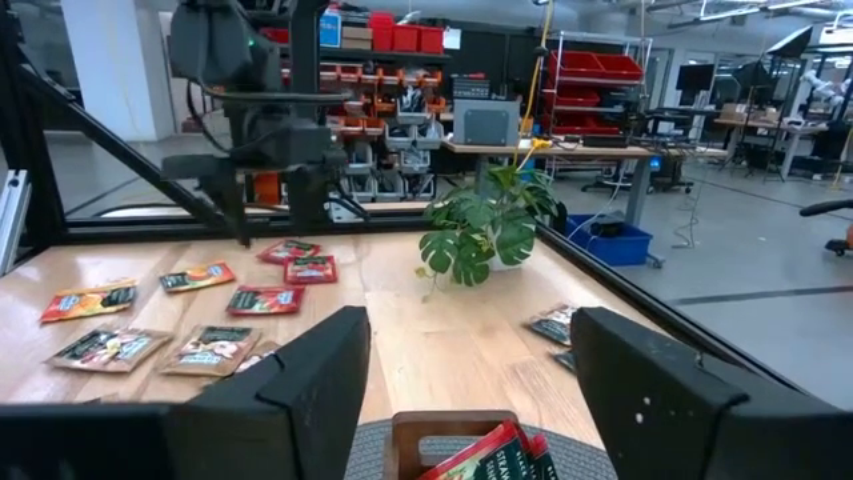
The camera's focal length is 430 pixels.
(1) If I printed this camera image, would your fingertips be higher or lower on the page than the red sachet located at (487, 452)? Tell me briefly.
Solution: The fingertips are higher in the camera image.
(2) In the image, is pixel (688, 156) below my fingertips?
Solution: No.
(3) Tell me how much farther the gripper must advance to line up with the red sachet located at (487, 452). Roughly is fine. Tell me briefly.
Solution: The red sachet located at (487, 452) is 3in ahead.
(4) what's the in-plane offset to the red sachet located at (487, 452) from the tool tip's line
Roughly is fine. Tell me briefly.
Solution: Move 1in to the right and 5in down to align with the red sachet located at (487, 452).
